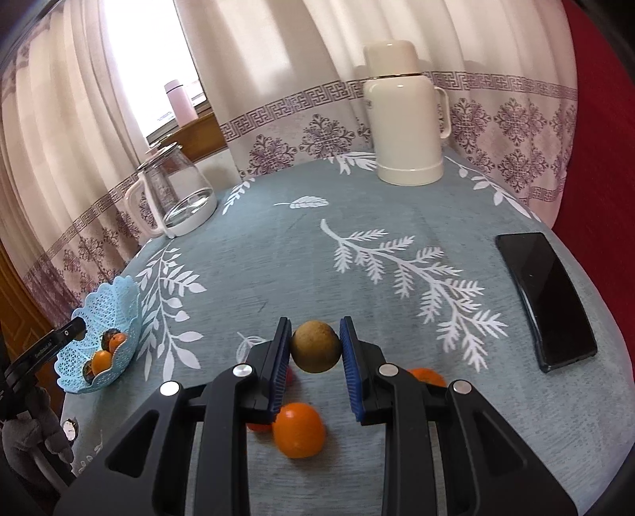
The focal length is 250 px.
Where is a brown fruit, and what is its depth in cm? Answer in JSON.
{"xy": [316, 346], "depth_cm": 10.9}
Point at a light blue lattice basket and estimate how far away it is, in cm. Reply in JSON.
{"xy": [111, 307], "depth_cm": 30.9}
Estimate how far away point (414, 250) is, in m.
0.26
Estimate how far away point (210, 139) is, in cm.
58.4
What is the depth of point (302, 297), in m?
0.25
